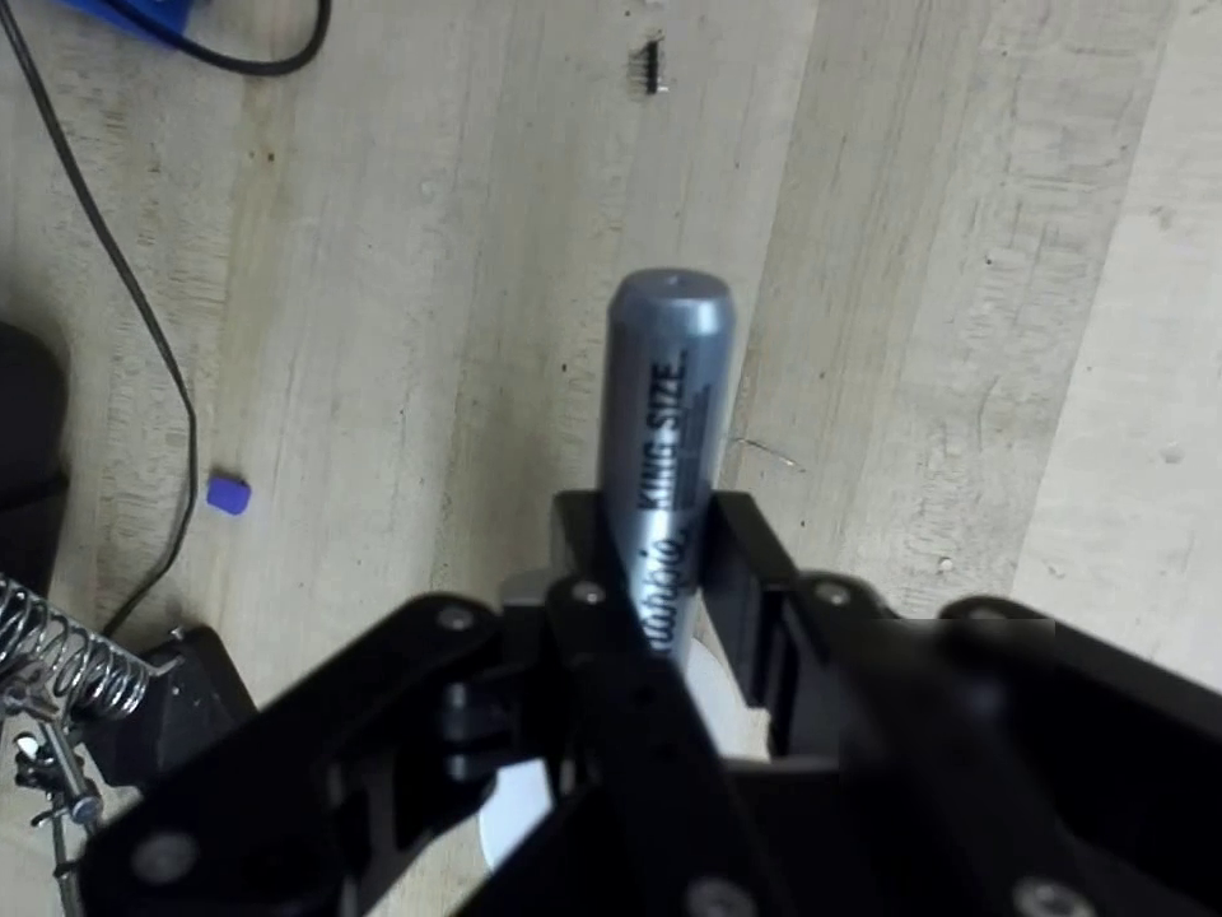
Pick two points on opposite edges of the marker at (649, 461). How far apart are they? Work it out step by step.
Physical span: about 2.0 cm
Edge pixels: (600, 458), (718, 466)
Apparent span = sqrt((718 - 600)^2 + (466 - 458)^2) = 118 px
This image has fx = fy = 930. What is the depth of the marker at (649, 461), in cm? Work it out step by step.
Depth = focal length * physical span / apparent span = 930 * 2.0 / 118 = 15.8 cm
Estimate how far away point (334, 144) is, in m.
0.32
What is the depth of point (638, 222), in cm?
30.0
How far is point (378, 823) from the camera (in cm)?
10.3
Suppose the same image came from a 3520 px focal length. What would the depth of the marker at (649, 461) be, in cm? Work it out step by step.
Depth = focal length * physical span / apparent span = 3520 * 2.0 / 118 = 59.7 cm
